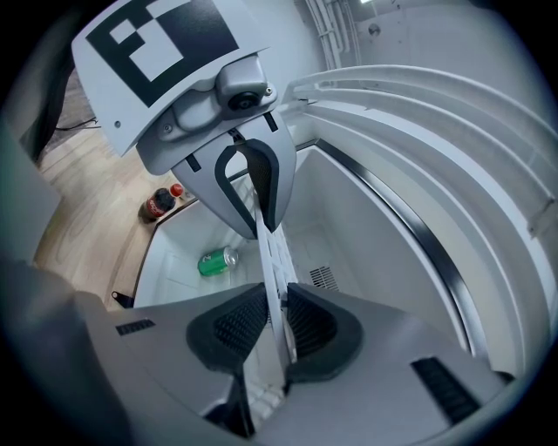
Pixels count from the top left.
[request] Depth of the shelf near x=271, y=261 from the viewer? (in cm) Tell me briefly.
[reply] Maybe 12 centimetres.
[request] Compute the norm of the vector from the shelf near x=271, y=261 to point x=204, y=194. (in cm) Tell me briefly.
[reply] Around 8 centimetres, point to point.
[request] Of the two, point x=227, y=280 and point x=330, y=266, which one is farther back? Answer in a sentence.
[reply] Point x=227, y=280 sits farther back.
[request] Estimate depth: point x=276, y=166. (in cm) Tell me briefly.
[reply] 10 centimetres, roughly.
[request] Which is closer to the camera if you compare point x=162, y=284 and point x=170, y=197? Answer in a sentence.
[reply] Point x=162, y=284 is nearer the lens.
[request] Camera-to-point x=204, y=194 range? (in cm) Answer in a sentence.
[reply] The camera is 9 centimetres from point x=204, y=194.
[request] please estimate depth for point x=392, y=137
(in cm) Answer in a sentence.
[reply] That's 71 centimetres.
[request] How far off is point x=276, y=166 from point x=227, y=280? (in cm) Answer in a sentence.
[reply] I get 35 centimetres.
